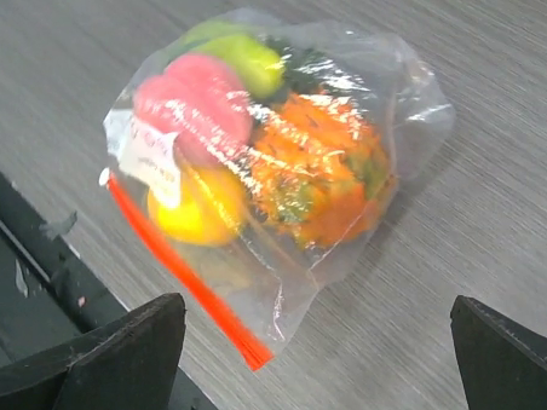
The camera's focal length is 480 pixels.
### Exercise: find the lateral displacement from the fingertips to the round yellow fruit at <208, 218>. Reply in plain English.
The TCP must translate sideways to align with the round yellow fruit at <208, 218>, by 6.9 cm left.

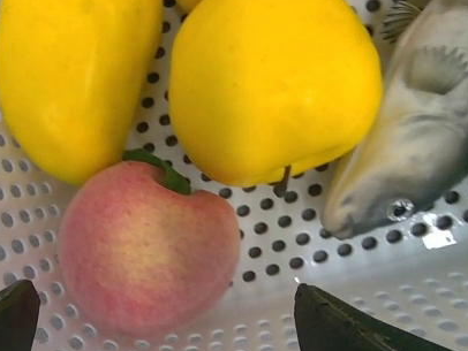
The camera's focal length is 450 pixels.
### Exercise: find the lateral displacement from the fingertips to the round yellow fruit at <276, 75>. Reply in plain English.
The TCP must translate sideways to align with the round yellow fruit at <276, 75>, by 3.5 cm right.

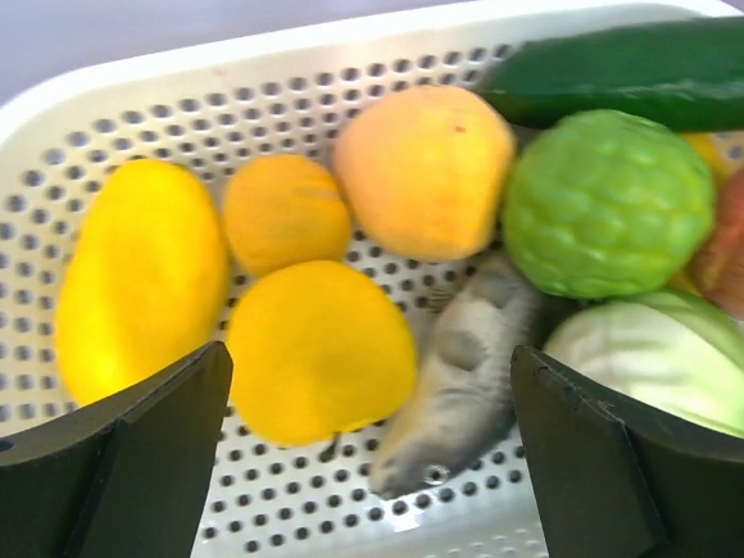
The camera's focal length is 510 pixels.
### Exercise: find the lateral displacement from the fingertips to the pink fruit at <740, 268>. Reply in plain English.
The TCP must translate sideways to align with the pink fruit at <740, 268>, by 13.3 cm right.

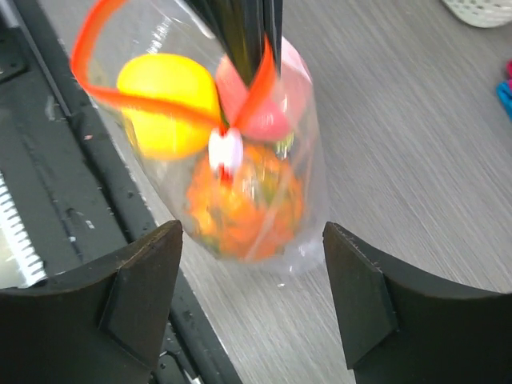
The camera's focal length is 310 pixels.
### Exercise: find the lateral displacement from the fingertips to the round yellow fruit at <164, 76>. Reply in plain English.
The TCP must translate sideways to align with the round yellow fruit at <164, 76>, by 6.0 cm left.

